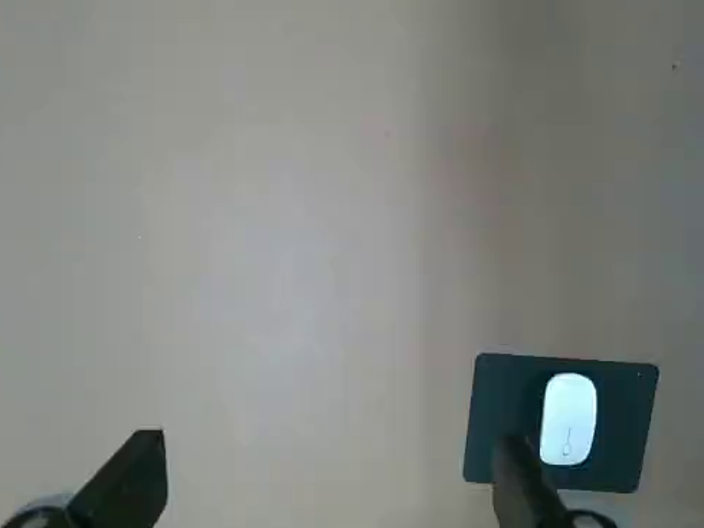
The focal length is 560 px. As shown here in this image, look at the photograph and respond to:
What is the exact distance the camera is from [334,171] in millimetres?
592

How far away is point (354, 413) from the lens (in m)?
0.648

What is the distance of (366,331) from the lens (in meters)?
0.627

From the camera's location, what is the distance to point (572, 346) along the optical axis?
61.7 cm

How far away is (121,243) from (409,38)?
379 millimetres

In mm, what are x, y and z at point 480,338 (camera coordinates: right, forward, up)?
(143, 621, -83)

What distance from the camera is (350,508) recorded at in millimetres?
673

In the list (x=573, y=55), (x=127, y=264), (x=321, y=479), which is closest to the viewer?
(x=573, y=55)

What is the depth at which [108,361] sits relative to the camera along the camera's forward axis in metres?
0.649

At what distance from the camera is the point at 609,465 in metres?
0.643

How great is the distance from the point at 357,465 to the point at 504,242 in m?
0.312

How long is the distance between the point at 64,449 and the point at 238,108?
45.7 cm

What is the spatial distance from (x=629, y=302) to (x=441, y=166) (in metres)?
0.257

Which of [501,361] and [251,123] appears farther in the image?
[501,361]

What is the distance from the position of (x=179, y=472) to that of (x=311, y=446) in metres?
0.165

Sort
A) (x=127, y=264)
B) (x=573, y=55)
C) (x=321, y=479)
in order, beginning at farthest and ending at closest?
1. (x=321, y=479)
2. (x=127, y=264)
3. (x=573, y=55)

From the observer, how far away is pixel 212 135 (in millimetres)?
591

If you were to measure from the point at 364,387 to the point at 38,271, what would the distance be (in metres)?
0.391

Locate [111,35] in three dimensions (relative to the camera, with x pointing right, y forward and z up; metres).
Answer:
(-0.248, 0.575, 0.236)

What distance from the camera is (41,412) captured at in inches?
26.25

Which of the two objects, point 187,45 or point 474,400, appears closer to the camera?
point 187,45

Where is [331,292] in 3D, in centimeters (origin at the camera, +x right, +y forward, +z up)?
(-2.2, 62.0, -3.2)

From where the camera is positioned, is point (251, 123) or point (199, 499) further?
point (199, 499)
